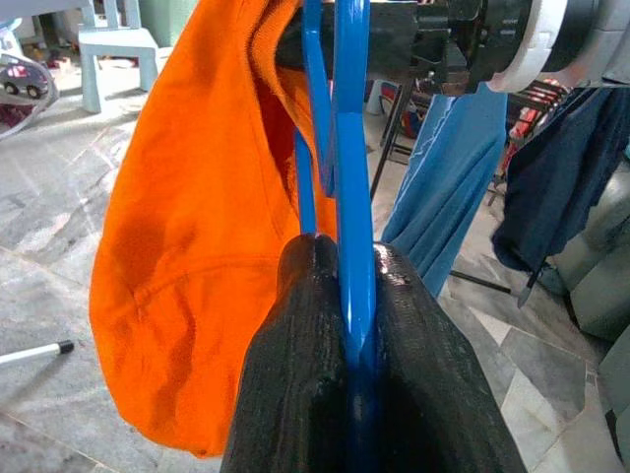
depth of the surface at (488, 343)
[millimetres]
1153 millimetres
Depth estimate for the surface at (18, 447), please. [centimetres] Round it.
74 centimetres
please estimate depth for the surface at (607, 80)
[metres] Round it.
0.20 metres
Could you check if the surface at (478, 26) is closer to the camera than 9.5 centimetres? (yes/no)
No
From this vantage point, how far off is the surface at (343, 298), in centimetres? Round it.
7 centimetres
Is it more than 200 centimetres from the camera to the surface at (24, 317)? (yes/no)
No
